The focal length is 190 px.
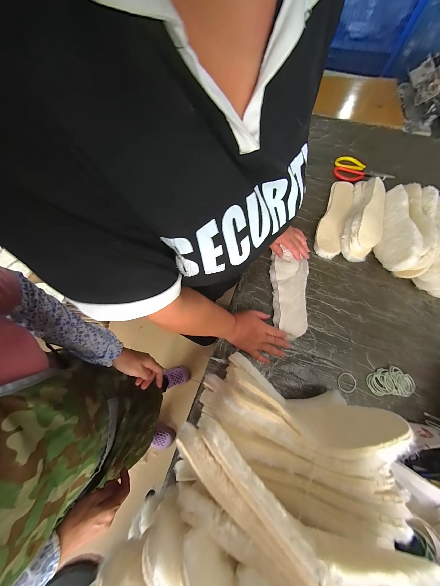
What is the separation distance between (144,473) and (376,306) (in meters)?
1.267

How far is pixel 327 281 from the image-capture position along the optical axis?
1.742ft

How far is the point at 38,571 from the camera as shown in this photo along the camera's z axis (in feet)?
0.876

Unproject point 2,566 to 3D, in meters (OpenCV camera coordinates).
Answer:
(-0.177, 0.222, 0.156)

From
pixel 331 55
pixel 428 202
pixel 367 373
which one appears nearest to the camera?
pixel 367 373

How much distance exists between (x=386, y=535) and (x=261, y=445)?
0.568 ft

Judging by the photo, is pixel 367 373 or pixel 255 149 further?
pixel 367 373

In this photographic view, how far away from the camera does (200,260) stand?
0.673 feet

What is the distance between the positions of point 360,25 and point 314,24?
2662 millimetres

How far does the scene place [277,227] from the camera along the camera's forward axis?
26.9 centimetres

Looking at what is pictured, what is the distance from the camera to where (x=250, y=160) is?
0.623 feet

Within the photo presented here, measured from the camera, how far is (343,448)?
0.258m

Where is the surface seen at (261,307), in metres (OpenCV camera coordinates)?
(0.110, 0.037, 0.503)

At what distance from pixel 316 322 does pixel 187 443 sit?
40.2 centimetres

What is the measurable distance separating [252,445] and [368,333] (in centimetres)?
41.9

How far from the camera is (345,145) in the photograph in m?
0.698

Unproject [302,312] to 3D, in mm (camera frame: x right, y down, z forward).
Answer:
(205, 48, 476)

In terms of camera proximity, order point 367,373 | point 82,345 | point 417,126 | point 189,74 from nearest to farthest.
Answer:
1. point 189,74
2. point 82,345
3. point 367,373
4. point 417,126

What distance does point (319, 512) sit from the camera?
240 millimetres

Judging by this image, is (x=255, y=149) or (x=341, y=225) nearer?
(x=255, y=149)

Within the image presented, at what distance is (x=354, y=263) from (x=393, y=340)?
0.722ft

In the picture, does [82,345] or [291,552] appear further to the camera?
[82,345]

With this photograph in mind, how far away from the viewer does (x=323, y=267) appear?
545 mm
